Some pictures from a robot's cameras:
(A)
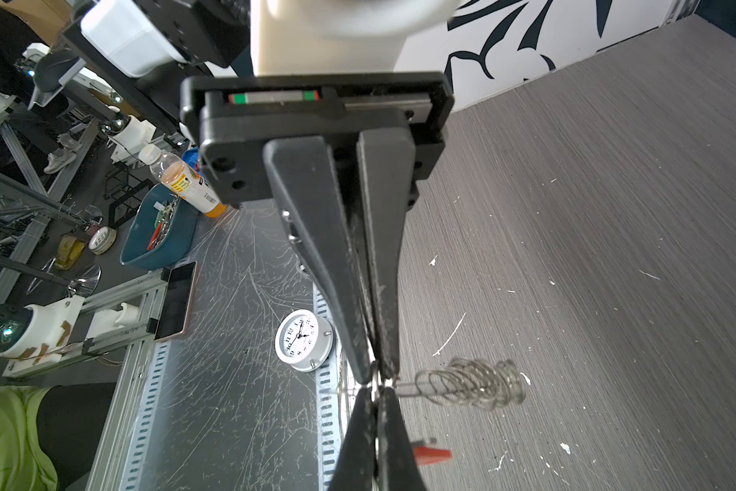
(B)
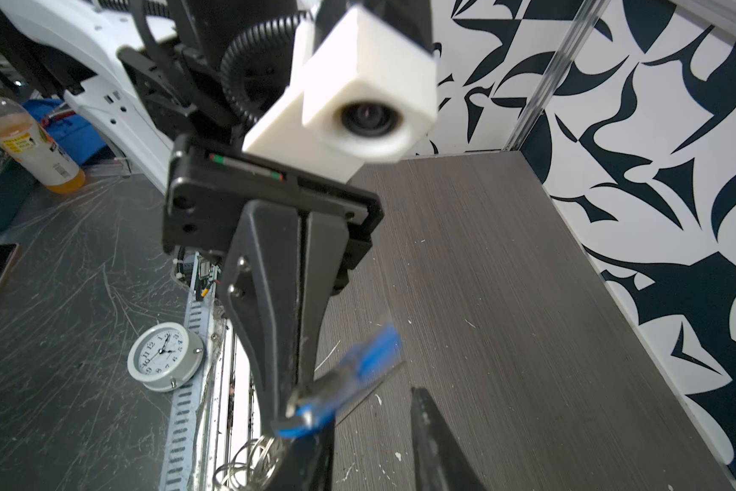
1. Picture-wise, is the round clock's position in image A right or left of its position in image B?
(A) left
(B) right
B
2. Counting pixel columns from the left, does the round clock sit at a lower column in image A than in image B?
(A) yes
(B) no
B
